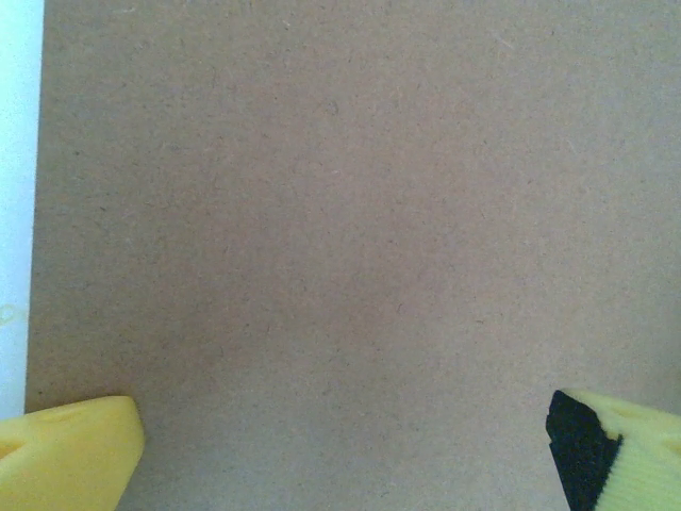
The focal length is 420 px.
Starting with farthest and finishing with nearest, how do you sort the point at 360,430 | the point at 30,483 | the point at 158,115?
1. the point at 360,430
2. the point at 158,115
3. the point at 30,483

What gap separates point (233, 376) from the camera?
105 mm

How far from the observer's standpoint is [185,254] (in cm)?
9.8

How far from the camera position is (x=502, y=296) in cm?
13.5

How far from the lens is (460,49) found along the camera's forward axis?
4.69 inches

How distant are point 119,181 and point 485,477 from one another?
0.474 ft

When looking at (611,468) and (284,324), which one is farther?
(284,324)

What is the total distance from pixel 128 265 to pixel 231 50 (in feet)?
0.181

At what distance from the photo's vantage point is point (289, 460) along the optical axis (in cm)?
11.3

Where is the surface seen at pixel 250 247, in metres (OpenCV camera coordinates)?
(-0.021, -0.002, 0.104)

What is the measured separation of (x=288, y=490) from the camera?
0.374 feet

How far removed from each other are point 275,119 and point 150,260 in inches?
1.76

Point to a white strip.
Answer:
(15, 213)

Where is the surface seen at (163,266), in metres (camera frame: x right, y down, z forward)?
(-0.040, 0.002, 0.097)

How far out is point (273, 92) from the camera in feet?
0.334

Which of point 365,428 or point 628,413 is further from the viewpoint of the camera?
point 365,428

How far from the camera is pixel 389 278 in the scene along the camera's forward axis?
0.119m

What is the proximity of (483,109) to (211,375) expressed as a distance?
0.107 meters
